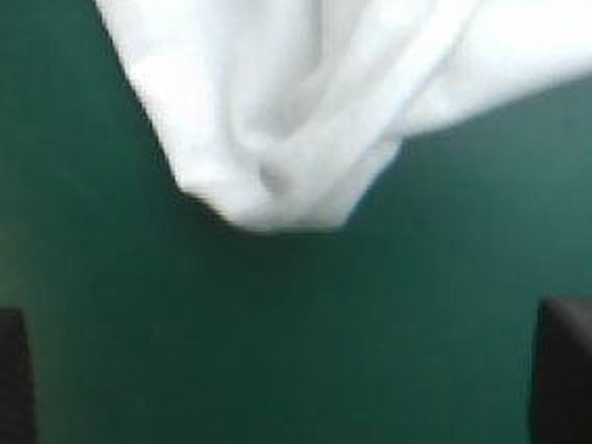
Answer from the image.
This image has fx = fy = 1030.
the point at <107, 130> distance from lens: 187 mm
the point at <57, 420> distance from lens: 197 mm
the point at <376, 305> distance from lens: 197 mm
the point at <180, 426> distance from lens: 199 mm
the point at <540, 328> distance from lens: 117 mm
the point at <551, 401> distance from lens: 115 mm
